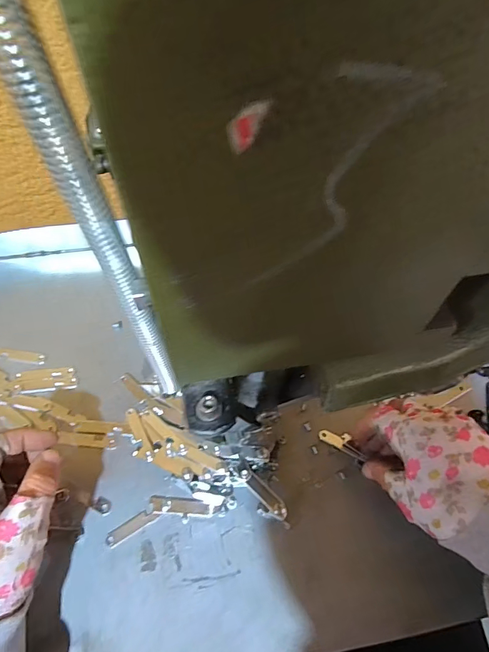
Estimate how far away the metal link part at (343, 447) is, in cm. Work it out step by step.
Edge pixels: (319, 431), (367, 457)
Physical span ≈ 4.7 cm
Span in pixels = √((367 − 319)² + (457 − 431)²) = 55 px
Focal length ≈ 400 px
Distance = focal length × physical span ÷ span in pixels = 400 × 4.7 ÷ 55 = 34.2 cm
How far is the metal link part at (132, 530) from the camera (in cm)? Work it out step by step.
Edge pixels: (107, 545), (157, 513)
Physical span ≈ 4.6 cm
Span in pixels = √((157 − 107)² + (545 − 513)²) = 59 px
Distance = focal length × physical span ÷ span in pixels = 400 × 4.6 ÷ 59 = 31.2 cm
